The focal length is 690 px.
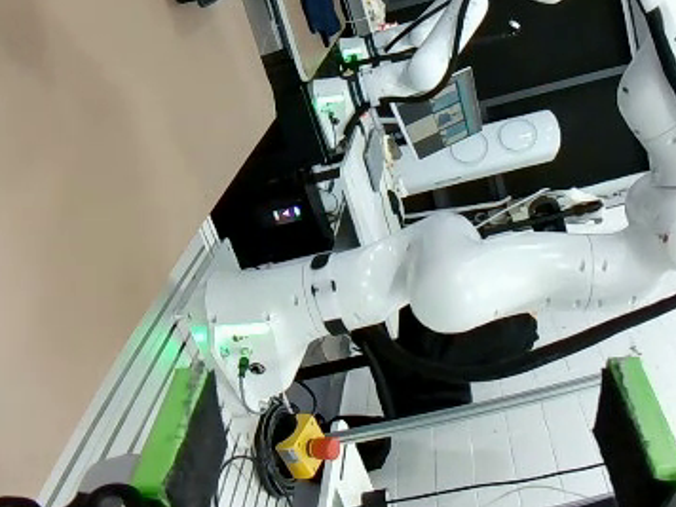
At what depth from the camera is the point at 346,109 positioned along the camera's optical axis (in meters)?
2.026

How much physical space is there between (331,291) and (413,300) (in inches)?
4.39

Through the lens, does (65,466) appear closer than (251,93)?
Yes

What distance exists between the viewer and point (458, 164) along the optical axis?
14.432 ft

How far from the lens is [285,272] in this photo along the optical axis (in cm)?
94.7

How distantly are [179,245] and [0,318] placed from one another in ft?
0.857

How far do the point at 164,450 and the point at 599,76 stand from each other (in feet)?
16.390

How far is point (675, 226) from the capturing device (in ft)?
2.569

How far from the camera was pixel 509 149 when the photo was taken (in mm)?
4198

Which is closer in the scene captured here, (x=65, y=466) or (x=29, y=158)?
(x=29, y=158)

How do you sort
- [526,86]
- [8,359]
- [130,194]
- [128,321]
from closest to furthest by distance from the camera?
[8,359] → [128,321] → [130,194] → [526,86]

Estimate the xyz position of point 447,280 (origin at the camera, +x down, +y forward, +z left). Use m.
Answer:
(0.034, 0.839, -0.133)

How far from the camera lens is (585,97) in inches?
183.46

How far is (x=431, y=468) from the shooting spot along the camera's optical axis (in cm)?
335.5

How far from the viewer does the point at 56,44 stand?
0.466 meters

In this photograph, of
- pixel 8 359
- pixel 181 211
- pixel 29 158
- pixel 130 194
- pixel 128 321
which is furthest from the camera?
pixel 181 211

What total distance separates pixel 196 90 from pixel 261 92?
0.248 m

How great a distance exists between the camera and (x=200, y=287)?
936 millimetres

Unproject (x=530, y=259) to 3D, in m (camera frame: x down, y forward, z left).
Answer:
(0.009, 0.845, -0.242)

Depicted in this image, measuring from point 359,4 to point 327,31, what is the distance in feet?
1.919

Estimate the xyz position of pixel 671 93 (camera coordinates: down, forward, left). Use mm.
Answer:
(-188, 743, -399)

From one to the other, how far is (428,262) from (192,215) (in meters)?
0.332

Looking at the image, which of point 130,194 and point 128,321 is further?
point 130,194
